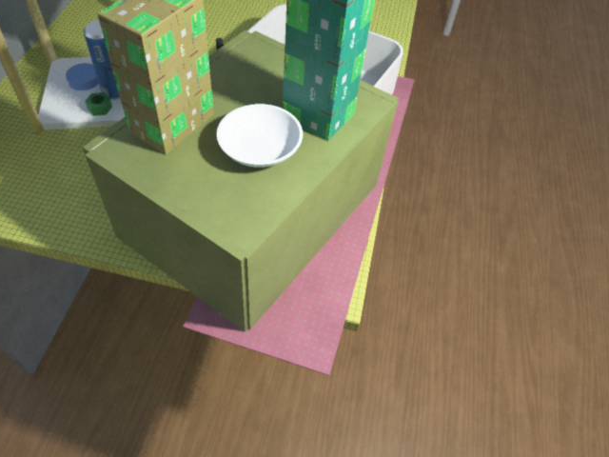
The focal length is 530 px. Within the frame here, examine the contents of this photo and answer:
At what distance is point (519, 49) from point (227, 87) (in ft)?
6.327

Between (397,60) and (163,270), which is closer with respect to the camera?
(163,270)

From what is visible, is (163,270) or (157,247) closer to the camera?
(157,247)

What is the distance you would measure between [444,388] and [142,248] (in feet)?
3.142

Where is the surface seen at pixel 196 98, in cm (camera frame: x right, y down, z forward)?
(-13.6, -16.3, 66.1)

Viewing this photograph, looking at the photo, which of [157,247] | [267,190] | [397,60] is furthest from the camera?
[397,60]

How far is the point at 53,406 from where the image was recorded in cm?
130.1

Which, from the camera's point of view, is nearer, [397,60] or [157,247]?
[157,247]

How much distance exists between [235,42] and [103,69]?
26.3cm

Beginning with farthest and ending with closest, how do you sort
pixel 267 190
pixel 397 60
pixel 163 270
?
pixel 397 60 → pixel 163 270 → pixel 267 190

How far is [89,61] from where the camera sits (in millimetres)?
1027

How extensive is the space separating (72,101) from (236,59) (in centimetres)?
36.7

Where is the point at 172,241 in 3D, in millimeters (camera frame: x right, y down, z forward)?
(-167, 16, 666)

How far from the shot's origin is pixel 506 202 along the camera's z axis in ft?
5.893

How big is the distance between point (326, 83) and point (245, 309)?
295mm

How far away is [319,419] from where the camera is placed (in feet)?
4.375

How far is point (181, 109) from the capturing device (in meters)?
0.645

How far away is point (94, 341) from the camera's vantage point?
140.9cm

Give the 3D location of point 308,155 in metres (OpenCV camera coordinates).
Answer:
(0.005, -0.092, 0.679)

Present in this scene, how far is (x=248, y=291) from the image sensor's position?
2.101 feet

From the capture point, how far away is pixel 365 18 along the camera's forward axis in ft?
1.976

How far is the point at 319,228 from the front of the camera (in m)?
0.747

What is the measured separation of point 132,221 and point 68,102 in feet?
1.270
